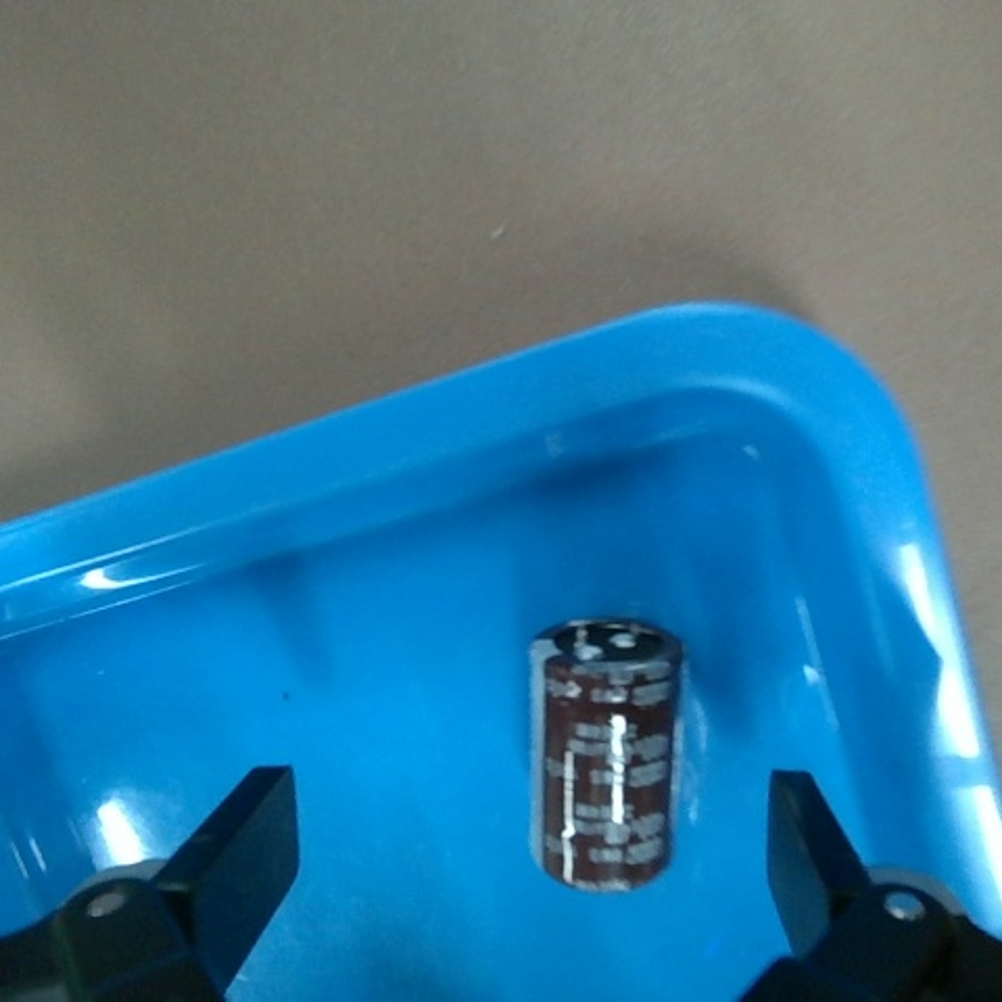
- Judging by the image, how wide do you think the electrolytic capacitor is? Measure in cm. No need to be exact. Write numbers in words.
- three centimetres
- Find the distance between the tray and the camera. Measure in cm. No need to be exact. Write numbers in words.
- thirteen centimetres
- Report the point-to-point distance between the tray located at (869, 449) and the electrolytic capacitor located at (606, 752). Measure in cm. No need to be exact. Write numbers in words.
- seven centimetres
